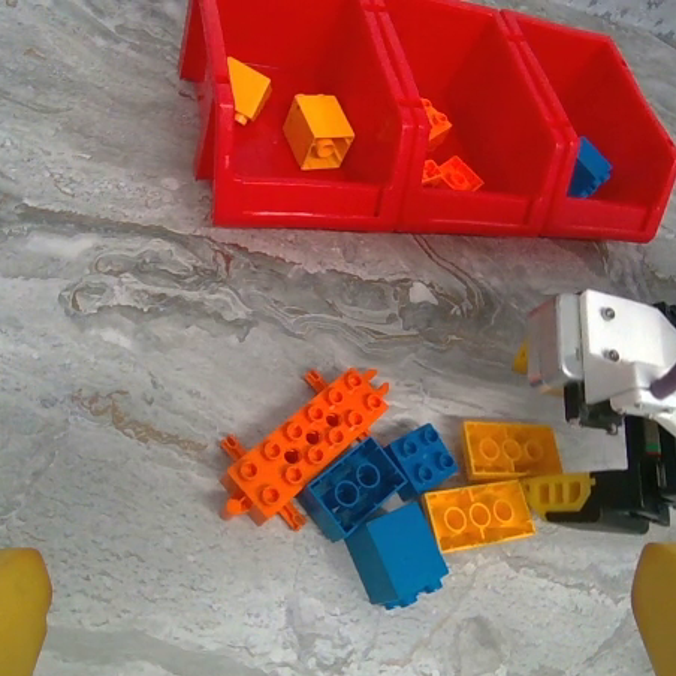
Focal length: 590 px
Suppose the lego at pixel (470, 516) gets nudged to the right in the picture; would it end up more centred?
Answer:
No
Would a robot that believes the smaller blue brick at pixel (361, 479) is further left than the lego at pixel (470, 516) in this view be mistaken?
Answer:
No
